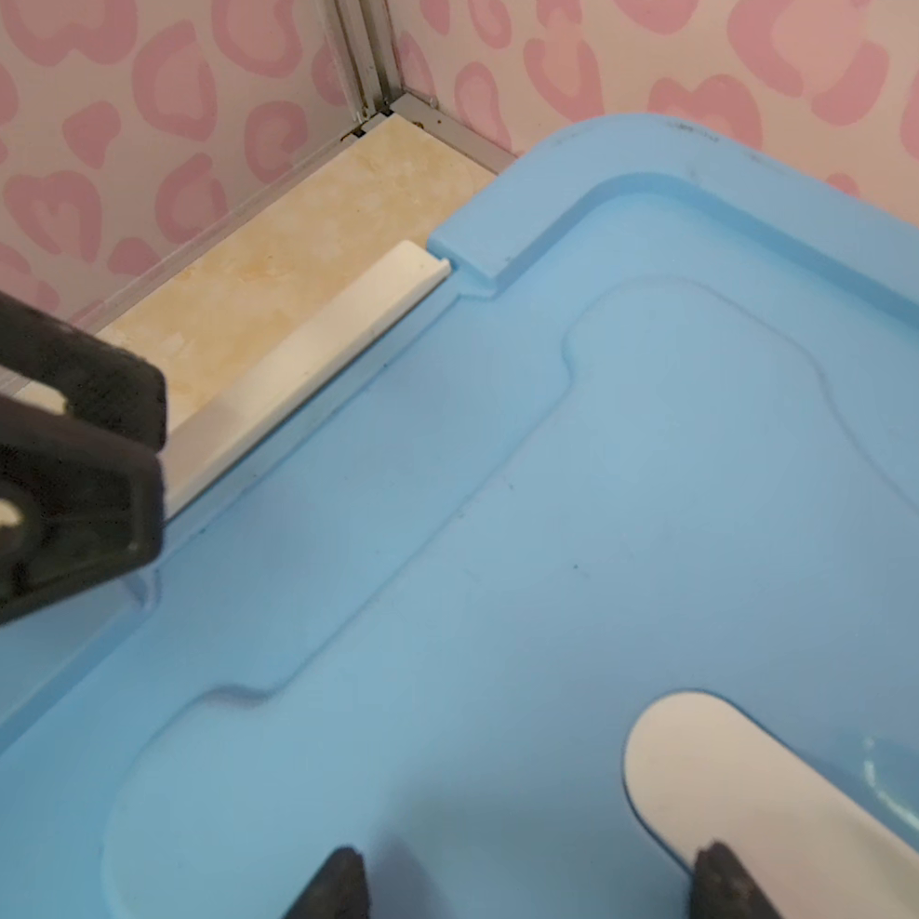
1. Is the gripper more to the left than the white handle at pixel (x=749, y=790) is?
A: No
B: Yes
B
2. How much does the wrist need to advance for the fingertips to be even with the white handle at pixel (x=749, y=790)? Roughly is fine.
8 millimeters.
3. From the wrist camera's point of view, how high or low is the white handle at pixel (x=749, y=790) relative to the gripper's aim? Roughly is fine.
Up 9 millimeters.
